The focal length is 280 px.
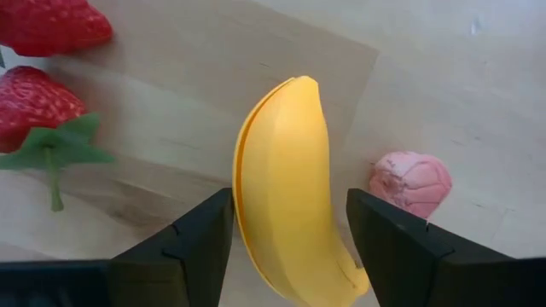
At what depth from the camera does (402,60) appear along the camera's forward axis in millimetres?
117

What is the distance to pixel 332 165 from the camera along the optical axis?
4.87 inches

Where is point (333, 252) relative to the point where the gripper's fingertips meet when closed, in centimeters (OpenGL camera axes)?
(1.5, -2.1, -0.3)

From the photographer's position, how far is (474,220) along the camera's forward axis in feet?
0.427

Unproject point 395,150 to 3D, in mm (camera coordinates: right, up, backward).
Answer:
(55, 1, -123)

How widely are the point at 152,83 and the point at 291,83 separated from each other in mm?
58

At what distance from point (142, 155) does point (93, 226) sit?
0.135 ft

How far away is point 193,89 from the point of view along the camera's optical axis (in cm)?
11.7

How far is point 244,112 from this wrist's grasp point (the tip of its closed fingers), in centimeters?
4.3

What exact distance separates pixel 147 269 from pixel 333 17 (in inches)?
4.41

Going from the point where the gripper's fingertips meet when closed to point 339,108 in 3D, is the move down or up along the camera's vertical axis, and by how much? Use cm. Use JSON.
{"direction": "up", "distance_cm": 3.8}

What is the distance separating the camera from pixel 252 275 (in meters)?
0.131

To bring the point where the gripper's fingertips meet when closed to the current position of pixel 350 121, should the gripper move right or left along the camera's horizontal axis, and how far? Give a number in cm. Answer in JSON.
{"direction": "right", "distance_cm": 2.3}

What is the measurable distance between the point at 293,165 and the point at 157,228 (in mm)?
72

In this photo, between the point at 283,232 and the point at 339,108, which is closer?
the point at 283,232

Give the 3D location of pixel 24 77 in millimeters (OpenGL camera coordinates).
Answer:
(-86, 27, -95)

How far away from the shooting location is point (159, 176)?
123mm

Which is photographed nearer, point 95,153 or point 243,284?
point 95,153

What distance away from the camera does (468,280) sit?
0.053 meters

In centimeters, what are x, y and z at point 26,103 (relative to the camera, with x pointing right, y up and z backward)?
(-8.0, 1.6, -9.0)

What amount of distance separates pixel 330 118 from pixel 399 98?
31 millimetres

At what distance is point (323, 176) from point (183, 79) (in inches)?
2.74

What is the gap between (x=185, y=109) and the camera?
11.8 centimetres

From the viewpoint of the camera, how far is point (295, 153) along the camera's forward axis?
99 mm

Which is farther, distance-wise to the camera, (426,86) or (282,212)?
(426,86)
